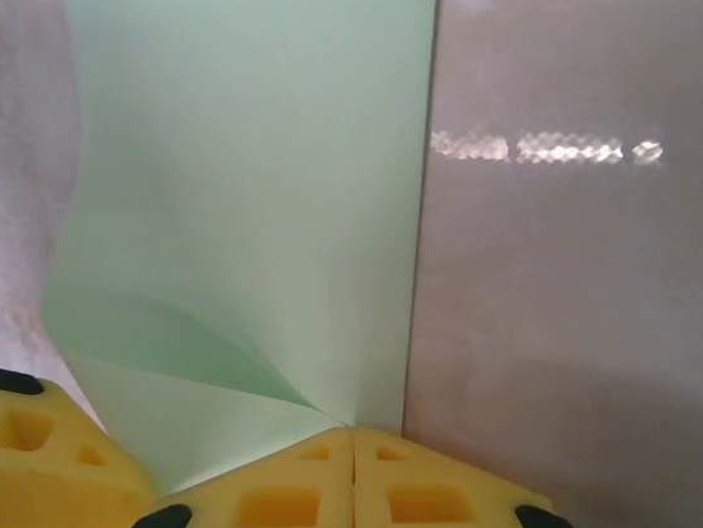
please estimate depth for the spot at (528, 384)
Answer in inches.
Roughly 2.8in.
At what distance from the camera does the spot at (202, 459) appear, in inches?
5.0in or so.
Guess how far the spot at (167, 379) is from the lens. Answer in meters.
About 0.128m from the camera.
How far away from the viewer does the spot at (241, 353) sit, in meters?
I'd say 0.107m.
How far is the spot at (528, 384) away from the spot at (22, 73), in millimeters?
Roughly 146mm.
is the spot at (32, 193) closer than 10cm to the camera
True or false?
false
